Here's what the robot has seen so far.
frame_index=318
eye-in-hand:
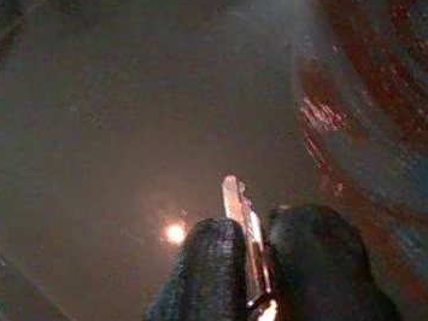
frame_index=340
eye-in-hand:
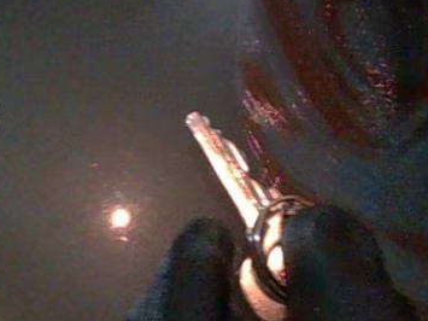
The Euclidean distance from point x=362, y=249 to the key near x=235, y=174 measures 5.0 centimeters.
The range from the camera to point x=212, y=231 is 8.9 centimeters.
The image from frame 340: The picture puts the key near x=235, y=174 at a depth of 12.5 centimeters.
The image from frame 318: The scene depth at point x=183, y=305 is 6.7 centimeters.
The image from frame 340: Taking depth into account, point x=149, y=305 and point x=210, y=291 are 0.9 centimeters apart.
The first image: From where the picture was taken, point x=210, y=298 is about 6.8 centimeters away.
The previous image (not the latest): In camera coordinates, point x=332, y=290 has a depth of 6.8 centimeters.
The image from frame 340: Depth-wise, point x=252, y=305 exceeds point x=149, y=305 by 2.6 centimeters.
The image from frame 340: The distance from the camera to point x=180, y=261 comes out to 7.9 centimeters.
